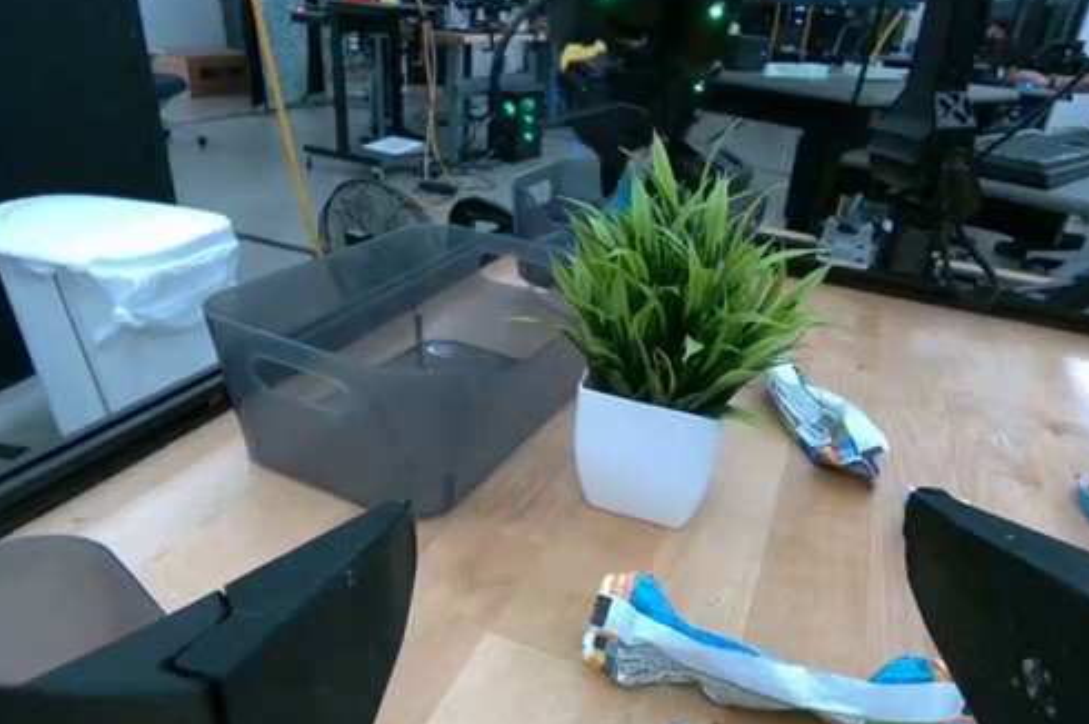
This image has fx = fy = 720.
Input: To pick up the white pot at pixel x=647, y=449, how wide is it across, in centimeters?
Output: About 6.4 cm.
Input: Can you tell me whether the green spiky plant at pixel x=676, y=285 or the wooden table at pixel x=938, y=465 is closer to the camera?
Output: Pretty sure it's the green spiky plant.
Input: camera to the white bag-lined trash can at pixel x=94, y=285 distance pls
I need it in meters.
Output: About 1.270 m from the camera.
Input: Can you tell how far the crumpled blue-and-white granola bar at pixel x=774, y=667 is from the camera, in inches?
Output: Maybe 9.3 in.
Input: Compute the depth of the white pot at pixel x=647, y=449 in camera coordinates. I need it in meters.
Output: It's about 0.321 m away.
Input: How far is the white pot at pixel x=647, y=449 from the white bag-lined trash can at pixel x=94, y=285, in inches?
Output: About 52.3 in.
